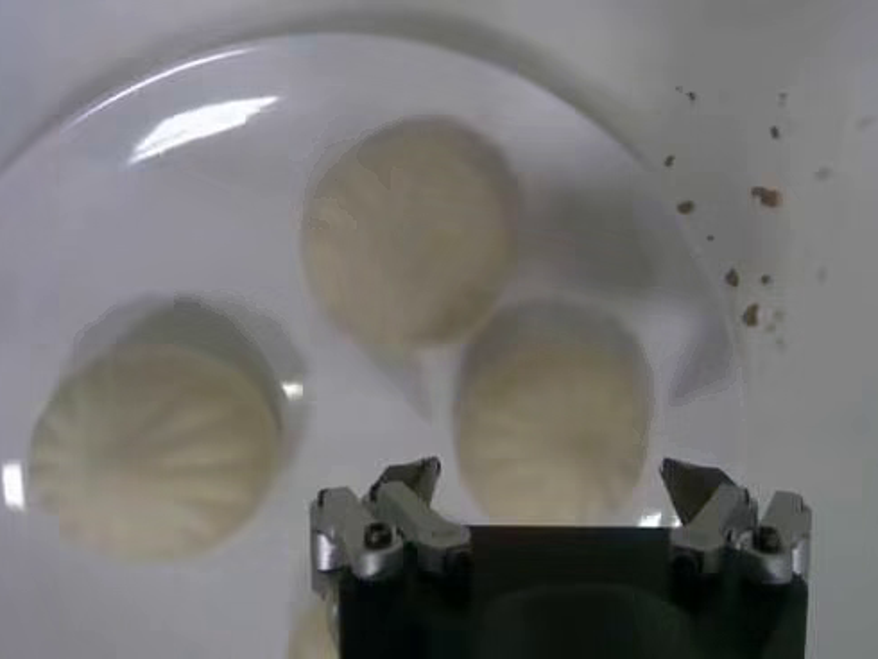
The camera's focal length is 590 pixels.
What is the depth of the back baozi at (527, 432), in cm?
26.6
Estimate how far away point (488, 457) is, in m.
0.26
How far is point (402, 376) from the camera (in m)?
0.25
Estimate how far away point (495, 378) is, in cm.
25.4
